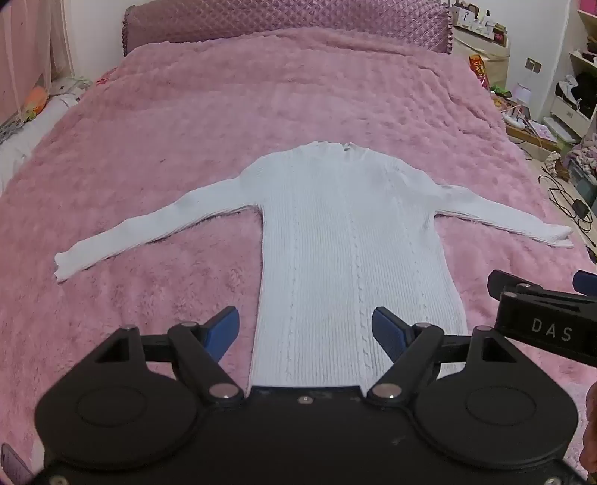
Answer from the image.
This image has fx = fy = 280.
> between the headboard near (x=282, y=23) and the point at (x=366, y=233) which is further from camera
the headboard near (x=282, y=23)
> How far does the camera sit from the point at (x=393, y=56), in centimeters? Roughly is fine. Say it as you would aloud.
one hundred twenty centimetres
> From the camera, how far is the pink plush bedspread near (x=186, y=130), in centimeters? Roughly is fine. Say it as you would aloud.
seventy-six centimetres
